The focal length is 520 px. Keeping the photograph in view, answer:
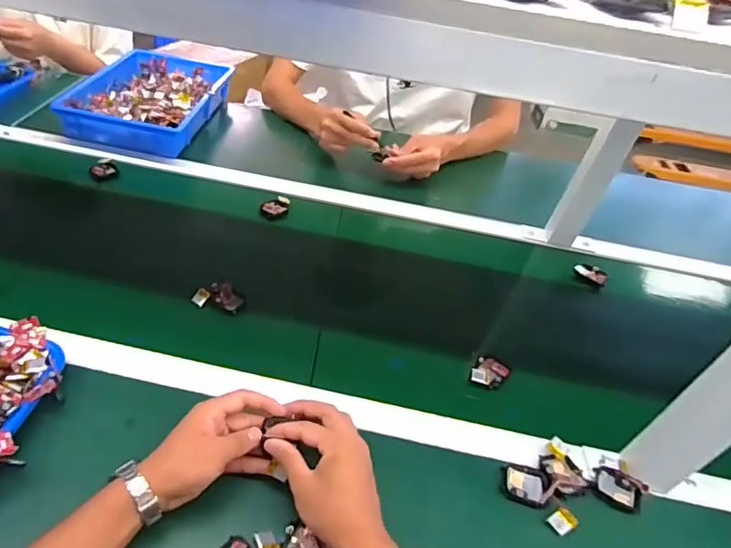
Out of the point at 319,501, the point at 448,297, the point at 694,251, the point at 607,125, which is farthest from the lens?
the point at 448,297

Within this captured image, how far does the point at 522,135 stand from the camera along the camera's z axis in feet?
8.617

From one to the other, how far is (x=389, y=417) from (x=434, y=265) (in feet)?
2.538

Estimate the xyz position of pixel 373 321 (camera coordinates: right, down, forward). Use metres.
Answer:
(0.013, 0.128, 1.391)

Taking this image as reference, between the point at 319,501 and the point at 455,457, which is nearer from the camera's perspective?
the point at 319,501

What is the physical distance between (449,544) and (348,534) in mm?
195

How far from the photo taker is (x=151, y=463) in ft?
1.379

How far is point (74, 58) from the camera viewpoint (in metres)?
1.040

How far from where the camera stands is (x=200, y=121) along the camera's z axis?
952 millimetres

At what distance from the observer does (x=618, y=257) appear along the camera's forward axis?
0.893m

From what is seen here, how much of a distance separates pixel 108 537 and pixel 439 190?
83.6 centimetres

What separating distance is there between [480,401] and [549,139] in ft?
7.514

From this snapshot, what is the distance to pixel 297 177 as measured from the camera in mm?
1043

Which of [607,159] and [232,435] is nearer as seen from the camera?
[232,435]

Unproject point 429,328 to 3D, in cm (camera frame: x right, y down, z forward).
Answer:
(15.4, 14.0, 137.0)

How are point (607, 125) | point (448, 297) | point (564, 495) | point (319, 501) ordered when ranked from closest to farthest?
point (319, 501) < point (564, 495) < point (607, 125) < point (448, 297)

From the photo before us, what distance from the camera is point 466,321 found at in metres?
1.342

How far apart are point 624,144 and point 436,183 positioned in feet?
1.130

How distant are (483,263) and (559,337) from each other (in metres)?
0.376

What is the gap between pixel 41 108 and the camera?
913 millimetres

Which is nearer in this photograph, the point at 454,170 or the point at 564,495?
the point at 564,495

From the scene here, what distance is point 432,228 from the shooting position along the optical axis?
1.351 m

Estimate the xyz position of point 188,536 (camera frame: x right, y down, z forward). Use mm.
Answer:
(-156, 230, 430)
